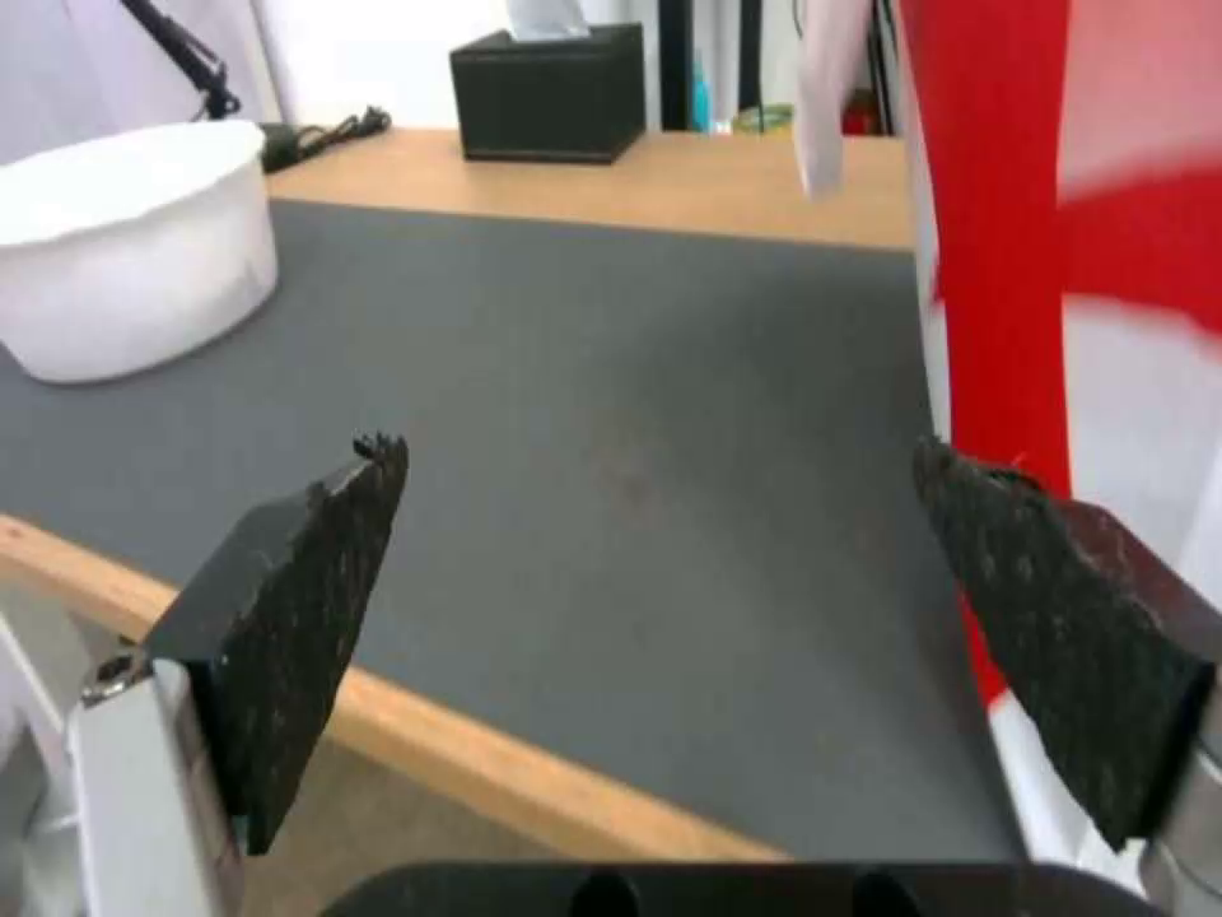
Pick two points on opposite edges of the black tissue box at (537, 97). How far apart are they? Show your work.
Actual size ≈ 22.7 cm
Opposite edges: (457, 102), (643, 91)
Size in the image = √((643 - 457)² + (102 - 91)²) = 186 px
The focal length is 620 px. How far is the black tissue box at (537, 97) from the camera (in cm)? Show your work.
Distance = focal length · actual size / size in the image = 620 · 22.7 / 186 = 75.7 cm
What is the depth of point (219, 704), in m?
0.073
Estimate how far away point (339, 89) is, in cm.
95.9
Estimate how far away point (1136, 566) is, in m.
0.083
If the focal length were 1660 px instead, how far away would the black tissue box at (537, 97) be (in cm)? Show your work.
Distance = focal length · actual size / size in the image = 1660 · 22.7 / 186 = 202.6 cm
